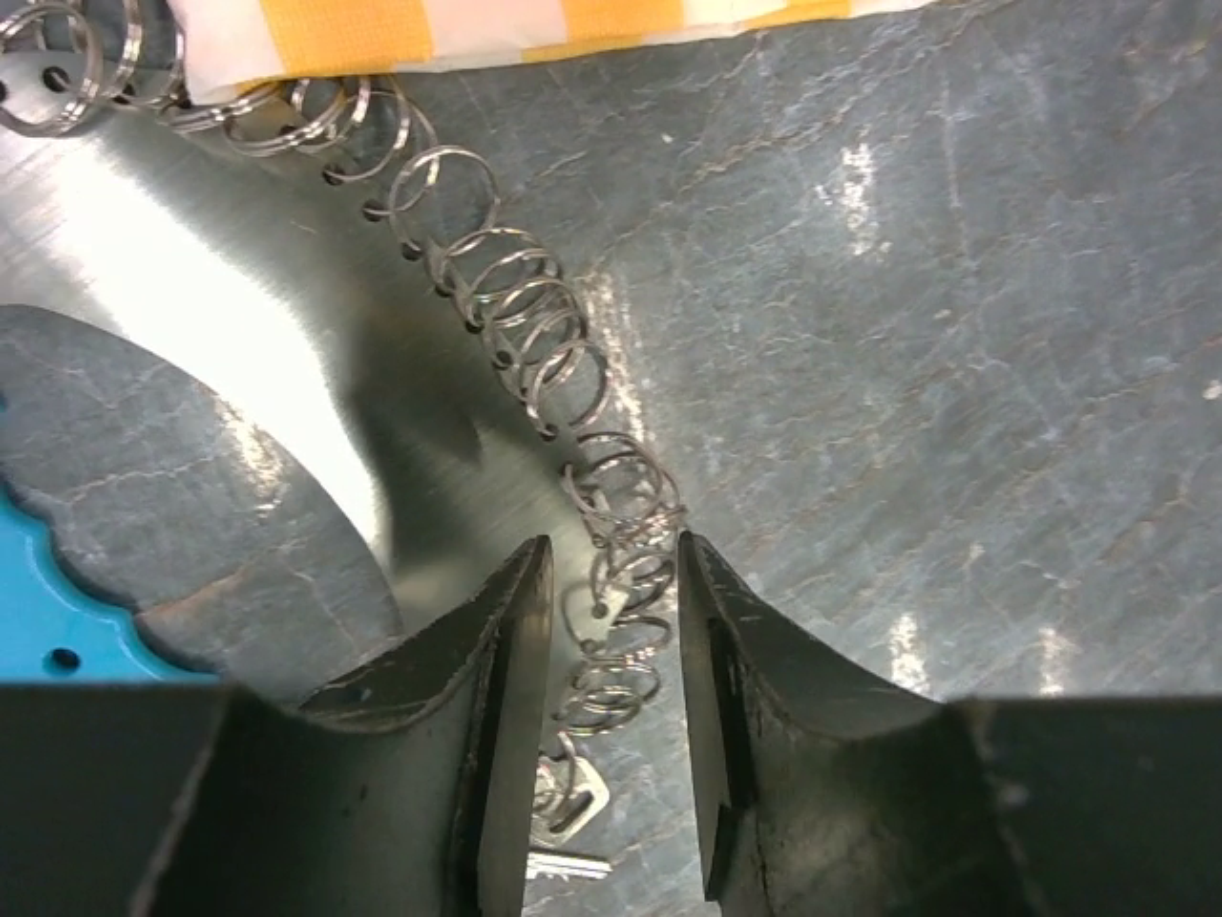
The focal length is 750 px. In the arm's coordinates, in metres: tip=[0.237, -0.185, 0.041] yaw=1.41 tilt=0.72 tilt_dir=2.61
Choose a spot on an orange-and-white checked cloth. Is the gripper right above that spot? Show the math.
Orange-and-white checked cloth: at (239, 39)
Going straight down, the gripper lands at: (575, 513)
Gap right in the image ≈ -0.062 m
Gap up in the image ≈ 0.093 m
Image right, in the arm's axes = (cos(yaw), sin(yaw)) = (cos(1.41), sin(1.41)) = (0.160, 0.987)
Image up, in the arm's axes = (-sin(yaw), cos(yaw)) = (-0.987, 0.160)
Move = gap right · image right + gap up · image up = -0.062 · (0.160, 0.987) + 0.093 · (-0.987, 0.160) = (-0.102, -0.046) m
Goal = tip + move = (0.237, -0.185) + (-0.102, -0.046) = (0.135, -0.231) m
Length of the move = √((-0.102)² + (-0.046)²) = 0.112 m
Lined up (within 0.02 m)? 0.112 ≥ 0.02, so no
